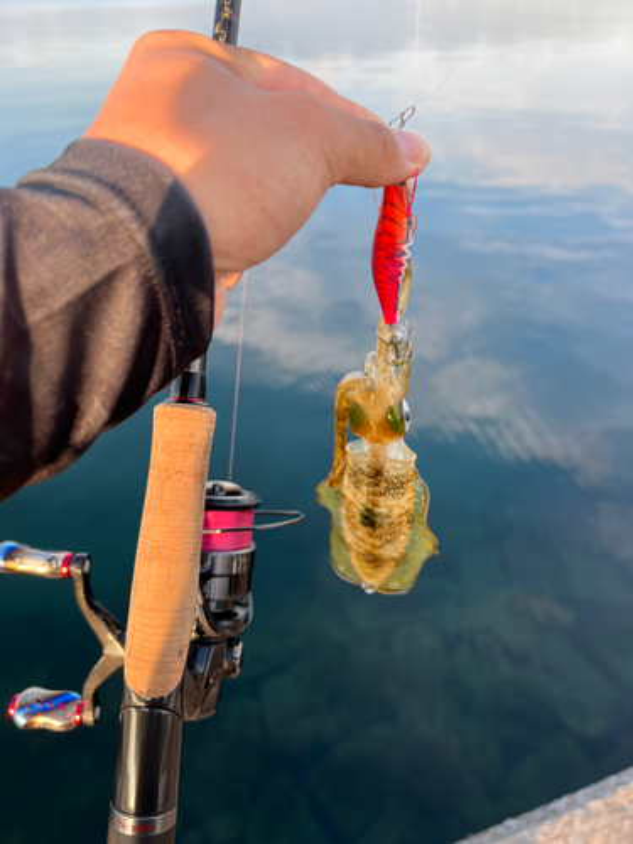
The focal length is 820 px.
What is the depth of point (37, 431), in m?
0.248
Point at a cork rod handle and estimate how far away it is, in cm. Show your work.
Location: (169, 547)
Edge pixels: (149, 696), (186, 405)
Size in the image = sqrt((186 - 149)^2 + (696 - 405)^2) = 293 px
Actual size: about 14.7 cm
Distance from the camera = focal length * actual size / size in the image = 820 * 14.7 / 293 = 41.1 cm
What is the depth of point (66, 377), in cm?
24.6
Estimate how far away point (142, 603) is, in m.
0.413
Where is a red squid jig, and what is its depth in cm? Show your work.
Location: (392, 245)
Edge pixels: (385, 321), (400, 183)
Size in the image = sqrt((400 - 385)^2 + (321 - 183)^2) = 139 px
Actual size: about 7.6 cm
Distance from the camera = focal length * actual size / size in the image = 820 * 7.6 / 139 = 44.8 cm
